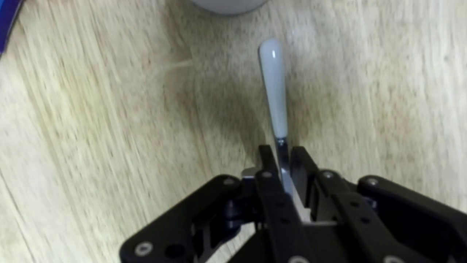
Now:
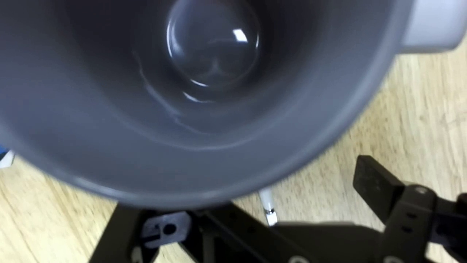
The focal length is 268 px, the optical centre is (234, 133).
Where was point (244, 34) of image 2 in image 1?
out of view
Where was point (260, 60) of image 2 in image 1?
out of view
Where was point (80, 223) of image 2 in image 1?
[61, 148]
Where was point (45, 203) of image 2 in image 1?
[24, 121]
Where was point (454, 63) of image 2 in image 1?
out of view
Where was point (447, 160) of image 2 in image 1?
out of view
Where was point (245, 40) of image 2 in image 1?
out of view
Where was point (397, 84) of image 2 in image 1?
[423, 18]
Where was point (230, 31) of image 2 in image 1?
out of view
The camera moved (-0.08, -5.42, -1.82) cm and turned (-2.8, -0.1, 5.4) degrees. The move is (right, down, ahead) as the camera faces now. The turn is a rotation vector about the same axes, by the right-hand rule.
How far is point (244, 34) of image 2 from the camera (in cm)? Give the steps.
In image 1: out of view, so can't triangulate
Depth by eye ≈ 16.1 cm
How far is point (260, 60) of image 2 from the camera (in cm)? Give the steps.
In image 1: out of view, so can't triangulate
Depth by eye ≈ 16.2 cm
